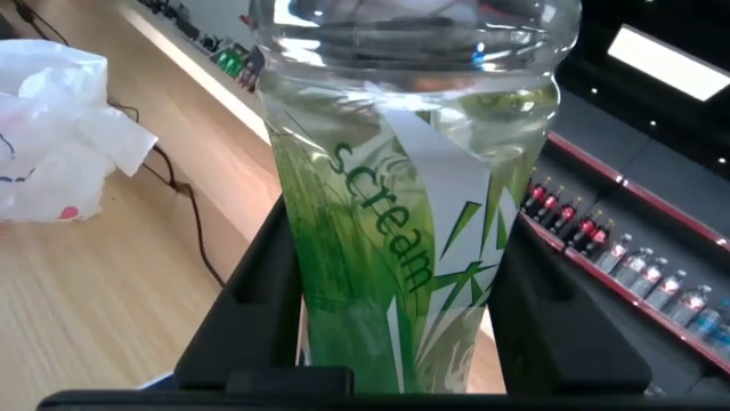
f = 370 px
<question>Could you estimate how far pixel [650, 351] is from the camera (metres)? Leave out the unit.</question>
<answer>1.48</answer>
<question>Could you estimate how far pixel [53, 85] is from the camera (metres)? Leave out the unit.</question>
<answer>0.32</answer>
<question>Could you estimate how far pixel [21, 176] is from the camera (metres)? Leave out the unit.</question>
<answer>0.26</answer>
